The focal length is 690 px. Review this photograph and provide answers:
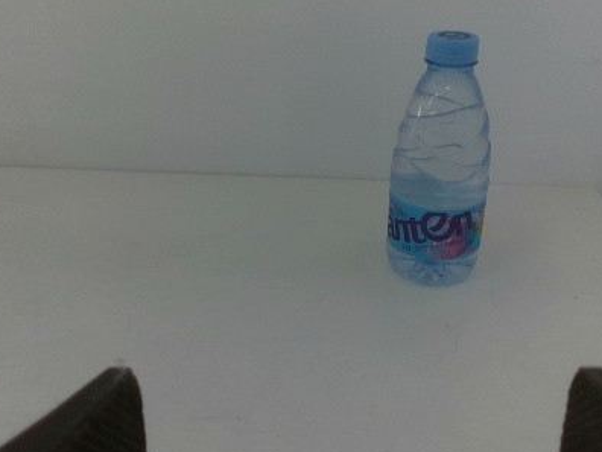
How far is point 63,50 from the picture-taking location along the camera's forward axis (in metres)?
0.620

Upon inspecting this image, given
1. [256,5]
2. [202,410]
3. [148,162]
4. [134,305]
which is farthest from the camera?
[148,162]

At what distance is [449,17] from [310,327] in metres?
0.296

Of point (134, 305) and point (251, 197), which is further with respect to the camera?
point (251, 197)

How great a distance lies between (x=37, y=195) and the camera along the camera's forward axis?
1.956 feet

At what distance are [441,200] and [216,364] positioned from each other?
175mm

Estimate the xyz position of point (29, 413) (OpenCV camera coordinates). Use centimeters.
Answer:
(-14.2, 9.8, 36.5)

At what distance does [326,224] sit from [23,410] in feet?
0.894

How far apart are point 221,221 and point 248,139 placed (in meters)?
0.112

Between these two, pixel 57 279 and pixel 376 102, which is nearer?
pixel 57 279

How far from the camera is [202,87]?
2.040 ft

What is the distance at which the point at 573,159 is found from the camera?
2.011 ft

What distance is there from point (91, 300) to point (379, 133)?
29.8 centimetres

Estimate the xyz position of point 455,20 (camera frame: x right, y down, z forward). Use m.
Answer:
(0.128, -0.170, 0.570)

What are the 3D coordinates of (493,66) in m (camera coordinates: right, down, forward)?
(0.163, -0.136, 0.584)

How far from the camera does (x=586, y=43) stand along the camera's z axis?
0.567 meters

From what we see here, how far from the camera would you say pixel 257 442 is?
34.7 cm

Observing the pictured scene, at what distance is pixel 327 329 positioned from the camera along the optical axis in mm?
433

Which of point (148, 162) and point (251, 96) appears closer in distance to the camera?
point (251, 96)

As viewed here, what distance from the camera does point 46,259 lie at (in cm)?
50.2

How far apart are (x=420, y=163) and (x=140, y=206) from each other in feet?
0.842

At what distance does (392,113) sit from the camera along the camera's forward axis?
2.012 feet

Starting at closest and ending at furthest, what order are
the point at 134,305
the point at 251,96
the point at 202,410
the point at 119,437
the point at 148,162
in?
the point at 119,437, the point at 202,410, the point at 134,305, the point at 251,96, the point at 148,162
